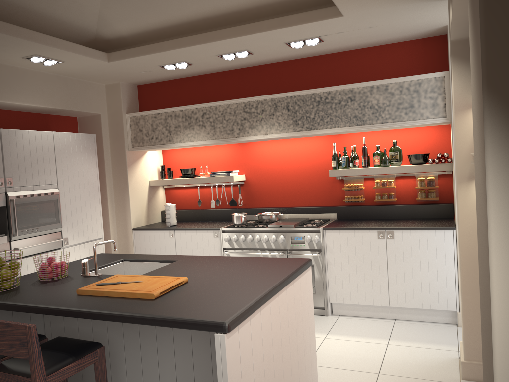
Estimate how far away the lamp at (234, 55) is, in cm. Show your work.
Opposite edges: (222, 58), (251, 53)
Physical size ~ 33.0 cm
Apparent size = sqrt((251 - 222)**2 + (58 - 53)**2) = 29 px
Focal length ~ 440 px
Distance from the camera = focal length * physical size / apparent size = 440 * 33.0 / 29 = 500.7 cm
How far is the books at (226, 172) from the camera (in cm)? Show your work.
Opposite edges: (210, 173), (239, 171)
Physical size ~ 39.8 cm
Apparent size = sqrt((239 - 210)**2 + (173 - 171)**2) = 29 px
Distance from the camera = focal length * physical size / apparent size = 440 * 39.8 / 29 = 603.9 cm
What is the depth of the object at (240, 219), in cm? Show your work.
Opposite edges: (232, 219), (246, 219)
Physical size ~ 18.4 cm
Apparent size = 246 - 232 = 14 px
Distance from the camera = focal length * physical size / apparent size = 440 * 18.4 / 14 = 578.3 cm
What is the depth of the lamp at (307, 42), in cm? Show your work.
Opposite edges: (289, 46), (322, 40)
Physical size ~ 34.4 cm
Apparent size = sqrt((322 - 289)**2 + (46 - 40)**2) = 34 px
Distance from the camera = focal length * physical size / apparent size = 440 * 34.4 / 34 = 445.2 cm
